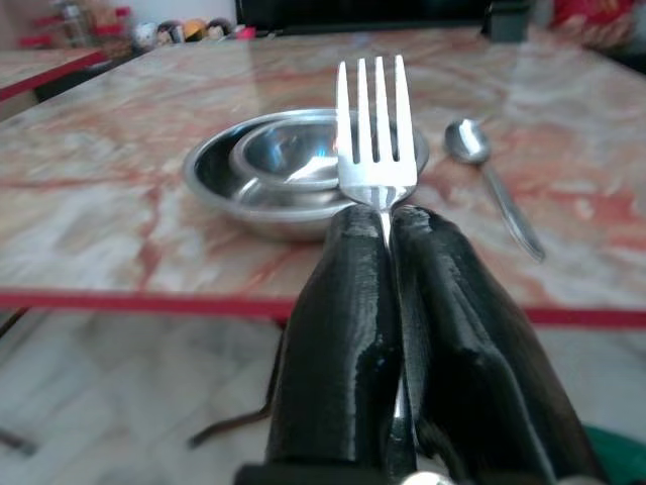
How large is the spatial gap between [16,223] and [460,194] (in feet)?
1.134

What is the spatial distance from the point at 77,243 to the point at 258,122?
162 millimetres

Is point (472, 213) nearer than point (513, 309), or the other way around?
point (513, 309)

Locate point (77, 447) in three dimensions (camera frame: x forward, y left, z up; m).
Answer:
(0.951, 0.568, -0.476)

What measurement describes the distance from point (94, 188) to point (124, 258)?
0.128 m

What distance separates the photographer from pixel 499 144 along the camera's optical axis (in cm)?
38.1

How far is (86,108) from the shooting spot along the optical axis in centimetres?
56.9

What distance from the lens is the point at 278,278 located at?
0.246 metres

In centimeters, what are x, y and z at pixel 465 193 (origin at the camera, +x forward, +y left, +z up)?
(30.9, -10.8, 3.6)

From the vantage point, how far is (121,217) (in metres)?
0.317

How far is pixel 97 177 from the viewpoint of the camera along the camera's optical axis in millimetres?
382

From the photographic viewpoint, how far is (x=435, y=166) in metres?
0.350

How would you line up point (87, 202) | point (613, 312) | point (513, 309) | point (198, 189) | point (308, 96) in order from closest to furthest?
1. point (513, 309)
2. point (613, 312)
3. point (198, 189)
4. point (87, 202)
5. point (308, 96)

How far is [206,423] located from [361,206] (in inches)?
40.38

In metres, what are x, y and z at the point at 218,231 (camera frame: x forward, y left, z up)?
(0.289, 0.073, 0.006)

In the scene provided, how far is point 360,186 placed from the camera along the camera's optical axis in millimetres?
117

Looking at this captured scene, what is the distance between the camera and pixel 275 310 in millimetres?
226

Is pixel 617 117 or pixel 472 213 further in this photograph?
pixel 617 117

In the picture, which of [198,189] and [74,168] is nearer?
[198,189]

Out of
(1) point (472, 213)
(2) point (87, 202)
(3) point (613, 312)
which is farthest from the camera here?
(2) point (87, 202)

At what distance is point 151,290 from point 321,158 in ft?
0.515

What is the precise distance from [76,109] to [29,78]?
0.369 m

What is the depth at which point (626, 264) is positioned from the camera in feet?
0.778
